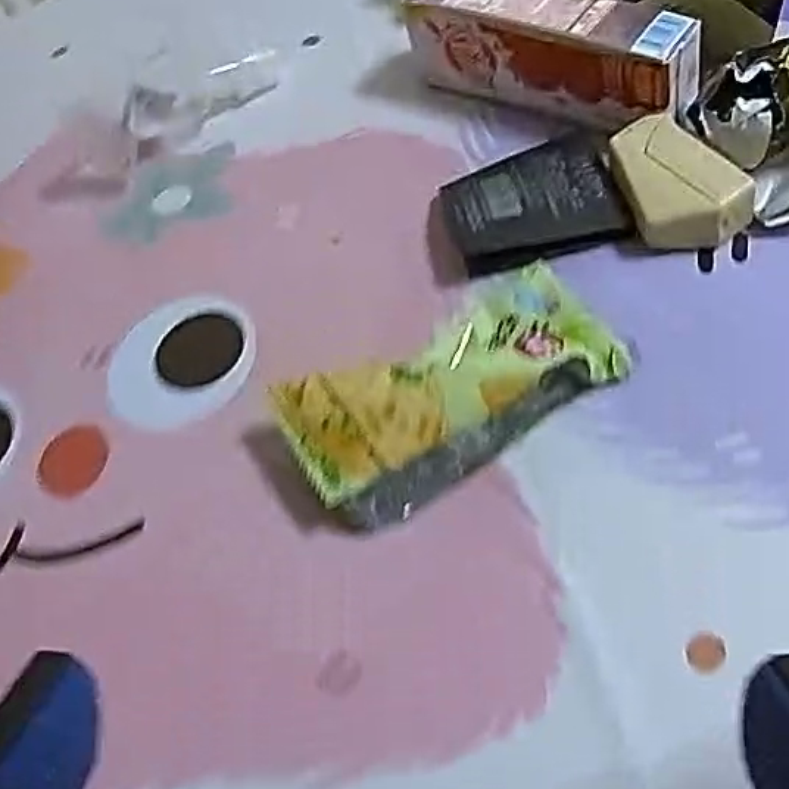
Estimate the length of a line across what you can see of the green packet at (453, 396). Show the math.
True span ≈ 12.2 cm
Edges: (301, 469), (604, 325)
Apparent span = √((604 - 301)² + (469 - 325)²) = 335 px
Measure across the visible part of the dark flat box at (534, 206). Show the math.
True span ≈ 7.4 cm
Edges: (444, 235), (616, 182)
Apparent span = √((616 - 444)² + (235 - 182)²) = 180 px
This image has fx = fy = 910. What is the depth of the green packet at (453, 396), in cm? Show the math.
Distance = focal length · true span / apparent span = 910 · 12.2 / 335 = 33.1 cm
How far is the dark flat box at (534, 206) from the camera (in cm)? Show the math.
Distance = focal length · true span / apparent span = 910 · 7.4 / 180 = 37.4 cm
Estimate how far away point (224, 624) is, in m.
0.302
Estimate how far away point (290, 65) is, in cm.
47.3
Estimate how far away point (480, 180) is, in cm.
36.9
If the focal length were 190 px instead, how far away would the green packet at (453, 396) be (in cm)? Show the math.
Distance = focal length · true span / apparent span = 190 · 12.2 / 335 = 6.9 cm
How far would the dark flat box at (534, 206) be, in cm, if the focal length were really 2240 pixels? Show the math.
Distance = focal length · true span / apparent span = 2240 · 7.4 / 180 = 92.1 cm
